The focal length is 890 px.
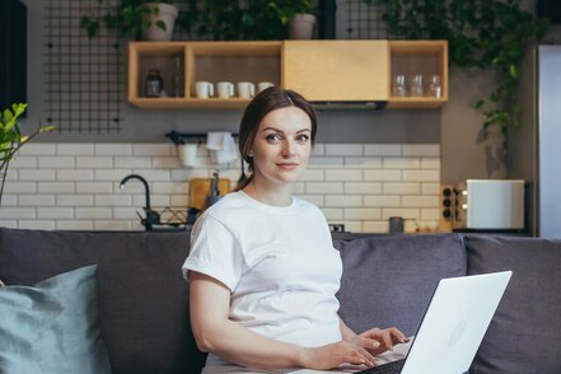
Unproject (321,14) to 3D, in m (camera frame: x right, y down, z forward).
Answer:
(0.25, -1.07, 5.53)

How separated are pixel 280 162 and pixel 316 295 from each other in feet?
1.07

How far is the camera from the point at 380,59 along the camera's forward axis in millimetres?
5222

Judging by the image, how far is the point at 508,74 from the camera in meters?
5.48

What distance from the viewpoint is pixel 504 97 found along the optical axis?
5.48 meters

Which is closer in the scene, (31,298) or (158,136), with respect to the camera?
(31,298)

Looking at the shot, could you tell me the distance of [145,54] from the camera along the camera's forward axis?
222 inches

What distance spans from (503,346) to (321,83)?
120 inches

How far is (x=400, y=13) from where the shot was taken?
557 centimetres

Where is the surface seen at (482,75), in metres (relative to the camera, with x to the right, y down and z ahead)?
(1.27, -0.70, 5.58)

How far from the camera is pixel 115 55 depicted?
18.7 ft

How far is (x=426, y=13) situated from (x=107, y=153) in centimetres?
219

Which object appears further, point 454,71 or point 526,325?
point 454,71

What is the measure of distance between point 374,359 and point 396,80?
3576 millimetres

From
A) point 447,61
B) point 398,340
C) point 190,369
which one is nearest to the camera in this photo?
point 398,340

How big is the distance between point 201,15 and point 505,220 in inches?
89.2

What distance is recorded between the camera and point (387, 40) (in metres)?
5.41

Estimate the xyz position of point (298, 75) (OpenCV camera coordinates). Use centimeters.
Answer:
(10, -66, 525)

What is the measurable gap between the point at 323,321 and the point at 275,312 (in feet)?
0.43

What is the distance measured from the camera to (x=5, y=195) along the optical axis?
5651 millimetres

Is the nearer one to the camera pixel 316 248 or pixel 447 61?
pixel 316 248

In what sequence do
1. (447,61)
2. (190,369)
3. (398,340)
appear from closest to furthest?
(398,340) < (190,369) < (447,61)

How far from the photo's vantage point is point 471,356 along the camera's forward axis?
2084 millimetres
